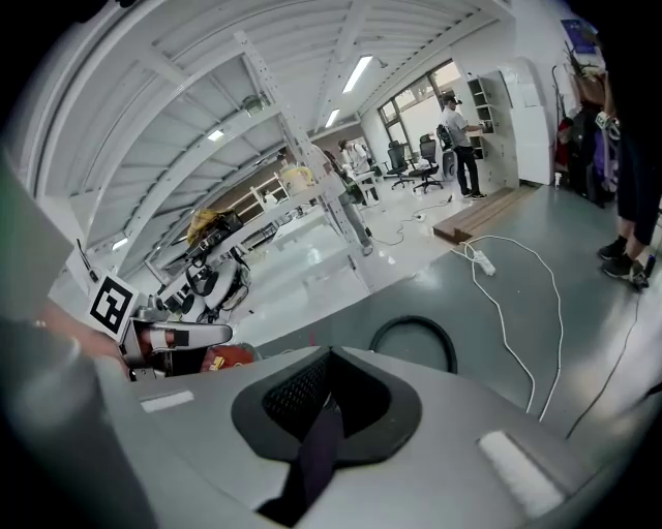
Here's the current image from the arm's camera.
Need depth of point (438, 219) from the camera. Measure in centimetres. 189 centimetres
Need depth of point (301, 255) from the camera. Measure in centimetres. 108 centimetres
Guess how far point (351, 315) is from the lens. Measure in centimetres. 96 centimetres
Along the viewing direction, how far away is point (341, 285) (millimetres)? 1413 millimetres
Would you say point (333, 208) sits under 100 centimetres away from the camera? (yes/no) yes
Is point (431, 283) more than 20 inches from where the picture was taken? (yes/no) yes
